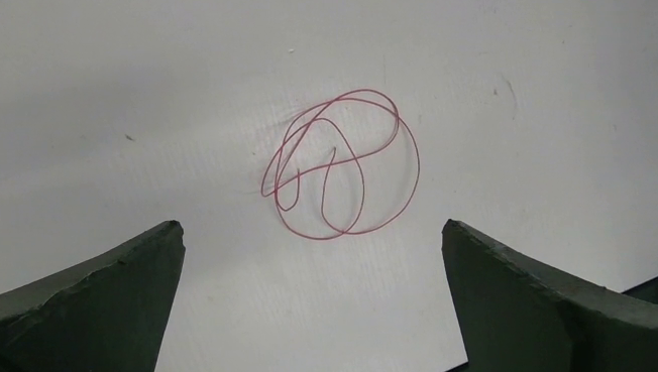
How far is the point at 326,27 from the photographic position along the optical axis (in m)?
0.34

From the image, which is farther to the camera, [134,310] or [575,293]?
[134,310]

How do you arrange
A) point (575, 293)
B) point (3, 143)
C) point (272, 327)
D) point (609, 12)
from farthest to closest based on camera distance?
1. point (609, 12)
2. point (272, 327)
3. point (3, 143)
4. point (575, 293)

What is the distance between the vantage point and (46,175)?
0.30 m

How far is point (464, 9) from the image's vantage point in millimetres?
372

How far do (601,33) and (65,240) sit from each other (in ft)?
1.62

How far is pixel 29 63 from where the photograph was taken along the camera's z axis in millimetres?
287

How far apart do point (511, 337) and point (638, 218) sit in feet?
1.47

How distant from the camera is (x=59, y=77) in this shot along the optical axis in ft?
0.96

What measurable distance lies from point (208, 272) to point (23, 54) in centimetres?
19.8

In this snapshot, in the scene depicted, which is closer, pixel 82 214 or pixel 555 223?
pixel 82 214

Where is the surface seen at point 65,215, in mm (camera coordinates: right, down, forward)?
(-186, 21, 303)

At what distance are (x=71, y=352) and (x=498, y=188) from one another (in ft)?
1.24

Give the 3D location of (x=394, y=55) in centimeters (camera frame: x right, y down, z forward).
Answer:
(5.3, -10.7, 35.9)

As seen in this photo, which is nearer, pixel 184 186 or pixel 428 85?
pixel 184 186

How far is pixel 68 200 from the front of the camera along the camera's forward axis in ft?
0.99

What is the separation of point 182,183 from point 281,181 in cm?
7.4

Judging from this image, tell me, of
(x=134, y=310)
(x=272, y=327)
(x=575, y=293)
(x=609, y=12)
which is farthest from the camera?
(x=609, y=12)

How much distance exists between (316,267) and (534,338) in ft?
0.91

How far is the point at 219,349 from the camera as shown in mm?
344

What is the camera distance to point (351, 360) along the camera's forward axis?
0.38 meters

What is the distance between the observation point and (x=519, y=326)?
0.10 m

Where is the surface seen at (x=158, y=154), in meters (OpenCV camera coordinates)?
(-0.124, -0.023, 0.316)
